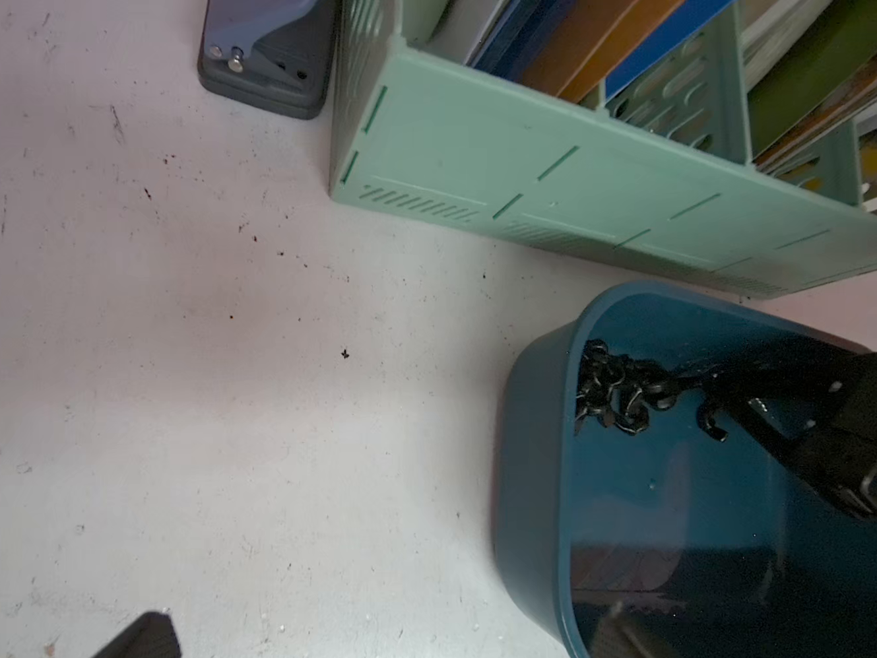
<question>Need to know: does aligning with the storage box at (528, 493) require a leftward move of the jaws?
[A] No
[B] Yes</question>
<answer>A</answer>
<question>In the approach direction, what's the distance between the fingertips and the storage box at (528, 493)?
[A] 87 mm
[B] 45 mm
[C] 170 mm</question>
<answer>A</answer>
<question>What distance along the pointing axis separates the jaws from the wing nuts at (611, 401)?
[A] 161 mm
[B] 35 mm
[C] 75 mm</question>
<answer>A</answer>
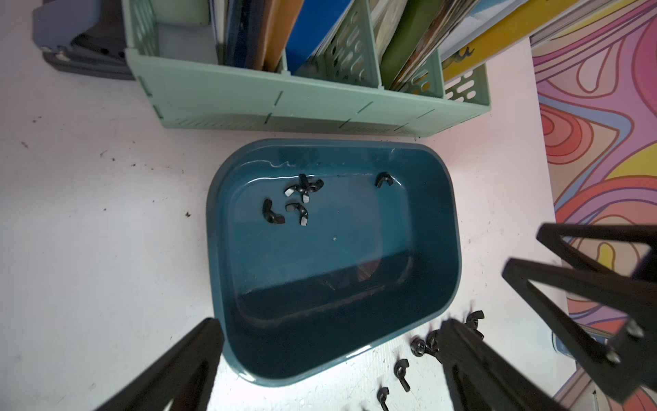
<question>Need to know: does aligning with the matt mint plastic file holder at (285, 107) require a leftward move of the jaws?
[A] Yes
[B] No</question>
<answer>A</answer>
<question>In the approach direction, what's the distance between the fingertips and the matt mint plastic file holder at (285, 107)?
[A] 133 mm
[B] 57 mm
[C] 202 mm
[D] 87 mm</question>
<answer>A</answer>
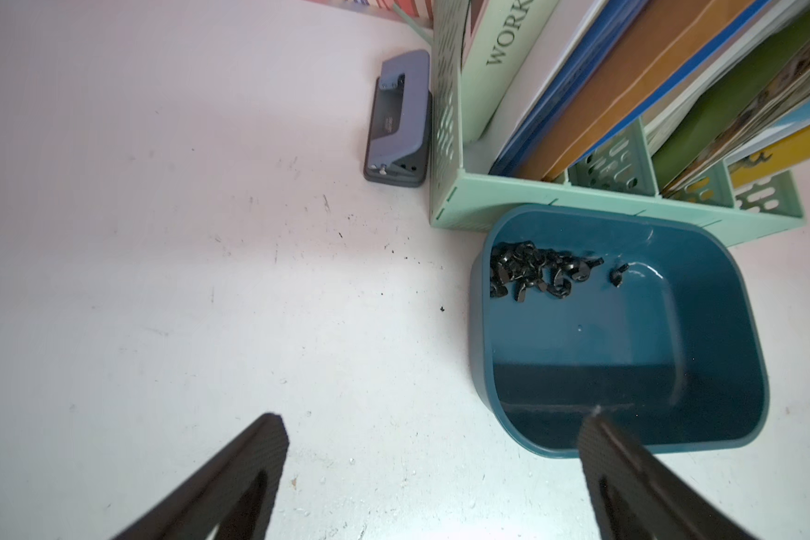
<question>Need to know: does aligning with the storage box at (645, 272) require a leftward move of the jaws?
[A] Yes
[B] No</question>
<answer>B</answer>
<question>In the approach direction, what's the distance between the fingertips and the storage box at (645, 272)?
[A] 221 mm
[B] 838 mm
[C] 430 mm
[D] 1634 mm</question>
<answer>A</answer>
